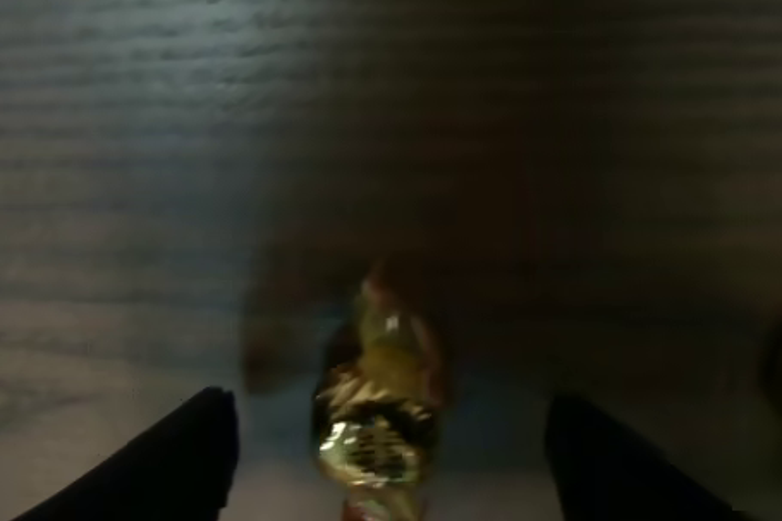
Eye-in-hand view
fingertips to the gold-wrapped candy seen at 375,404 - 0.7 centimetres.
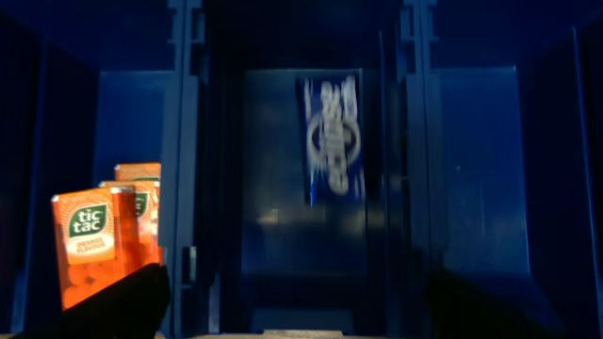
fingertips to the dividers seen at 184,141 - 6.9 centimetres.
